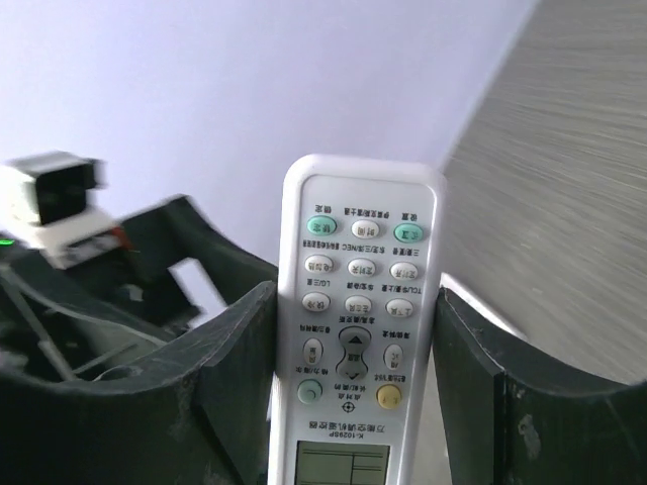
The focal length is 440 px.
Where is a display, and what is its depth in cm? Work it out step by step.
Position in the image: (335, 464)
Edge pixels: (297, 462), (386, 467)
Size in the image = sqrt((386 - 297)^2 + (467 - 462)^2) = 89 px
True size: about 2.8 cm
Depth = focal length * true size / size in the image = 440 * 2.8 / 89 = 13.8 cm
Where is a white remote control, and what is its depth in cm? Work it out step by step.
Position in the image: (361, 204)
Edge pixels: (278, 319), (431, 326)
Size in the image = sqrt((431 - 278)^2 + (326 - 319)^2) = 153 px
True size: about 4.6 cm
Depth = focal length * true size / size in the image = 440 * 4.6 / 153 = 13.2 cm
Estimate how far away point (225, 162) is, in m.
0.66
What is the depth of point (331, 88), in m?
0.66
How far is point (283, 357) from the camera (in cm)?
13.1
